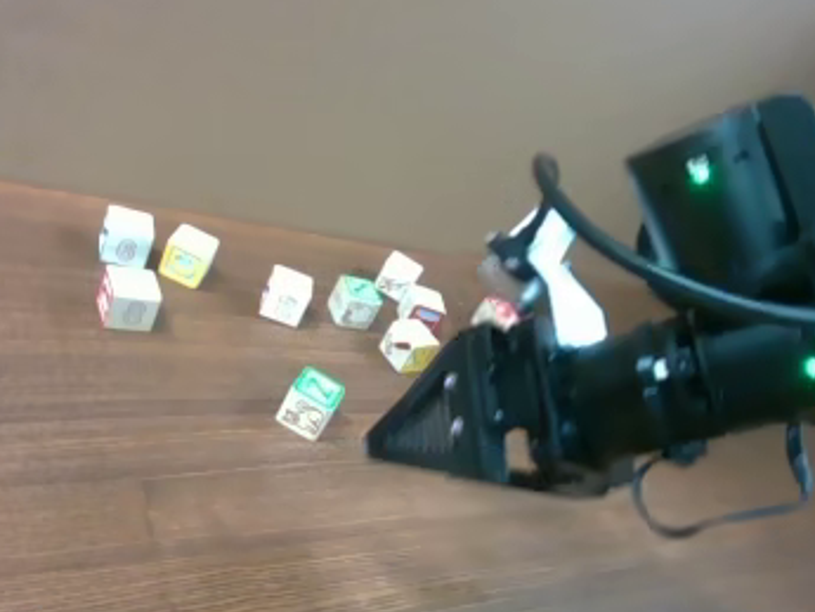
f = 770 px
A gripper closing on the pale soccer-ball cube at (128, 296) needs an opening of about 37mm.
